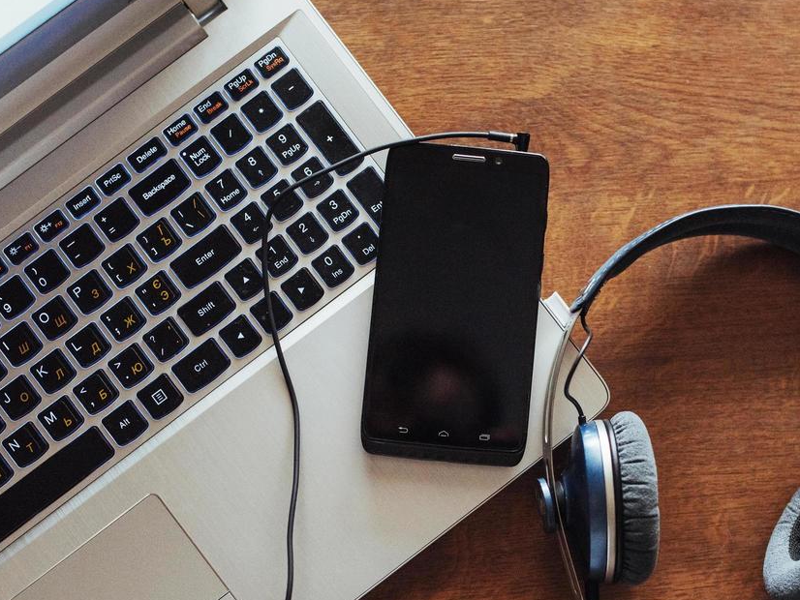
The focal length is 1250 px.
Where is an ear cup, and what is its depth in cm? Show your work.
Position in the image: (635, 498)
Edges: (630, 413), (639, 583)
Apparent size = √((639 - 630)² + (583 - 413)²) = 170 px
True size ≈ 7.2 cm
Depth = focal length × true size / apparent size = 1250 × 7.2 / 170 = 52.9 cm
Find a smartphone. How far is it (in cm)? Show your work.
Position in the image: (454, 306)
Edges: (444, 459), (469, 149)
Apparent size = √((469 - 444)² + (459 - 149)²) = 311 px
True size ≈ 13.6 cm
Depth = focal length × true size / apparent size = 1250 × 13.6 / 311 = 54.7 cm
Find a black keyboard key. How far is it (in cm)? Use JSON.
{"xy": [19, 504], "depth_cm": 53.7}
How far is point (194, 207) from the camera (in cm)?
54.5
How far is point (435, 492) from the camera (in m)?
0.55
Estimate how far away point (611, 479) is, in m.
0.52
